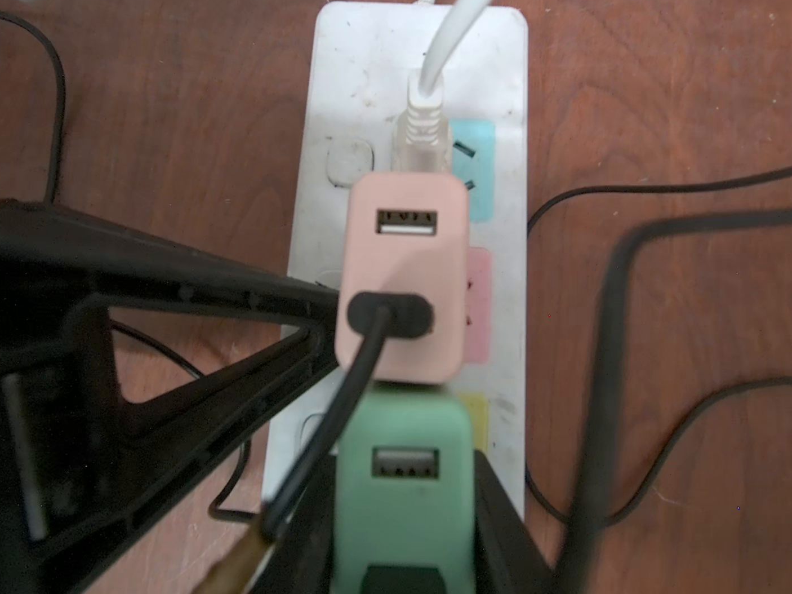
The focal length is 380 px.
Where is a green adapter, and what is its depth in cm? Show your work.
Location: (396, 493)
Opposite edges: (335, 493), (473, 493)
Size in pixels = 473 - 335 = 138 px
Actual size ≈ 2.5 cm
Depth = focal length * actual size / size in pixels = 380 * 2.5 / 138 = 6.9 cm
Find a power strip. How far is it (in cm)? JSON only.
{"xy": [370, 44], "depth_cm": 13.6}
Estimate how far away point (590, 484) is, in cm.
13.3
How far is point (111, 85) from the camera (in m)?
0.168
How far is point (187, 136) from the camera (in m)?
0.162
